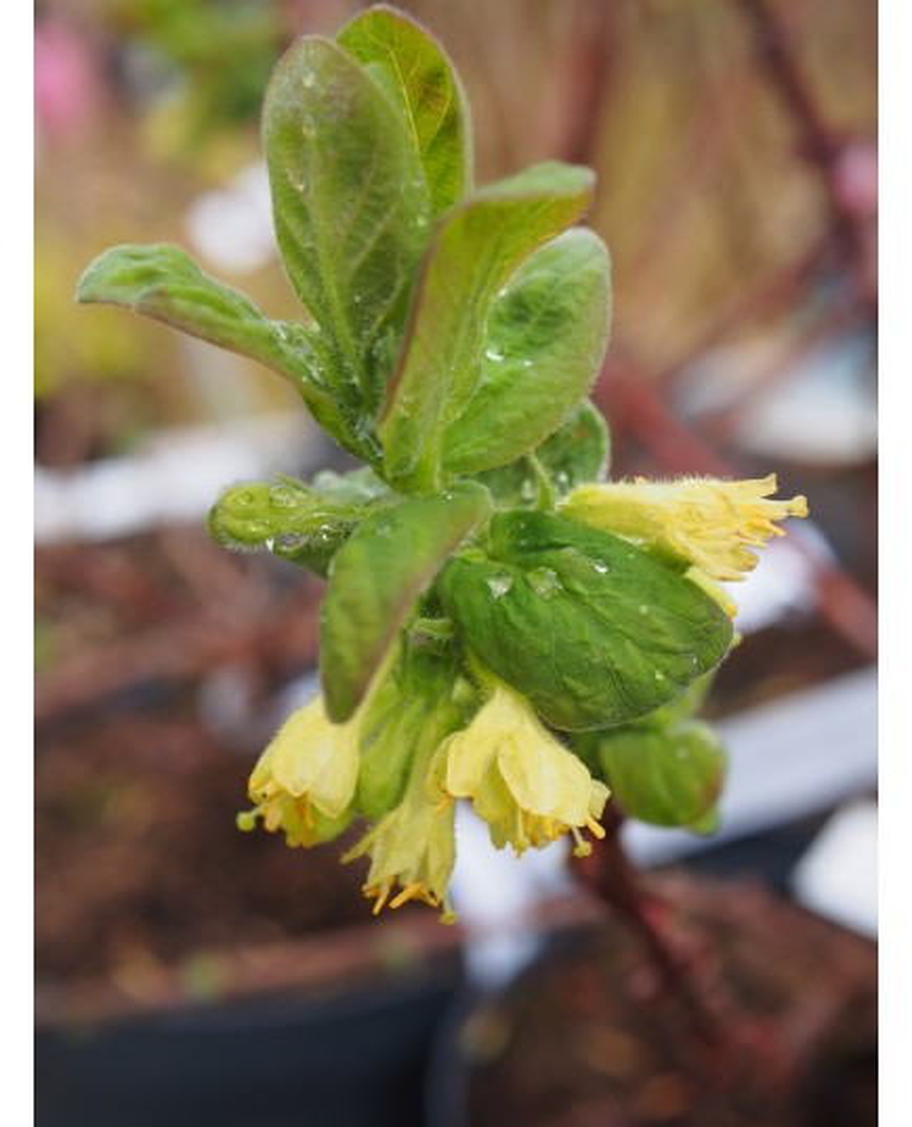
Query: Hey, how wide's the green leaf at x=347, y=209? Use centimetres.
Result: Roughly 1.0 centimetres.
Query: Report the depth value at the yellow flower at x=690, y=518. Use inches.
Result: The yellow flower at x=690, y=518 sits about 5.2 inches away.
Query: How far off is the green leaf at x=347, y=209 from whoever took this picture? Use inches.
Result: Roughly 4.9 inches from the viewpoint.
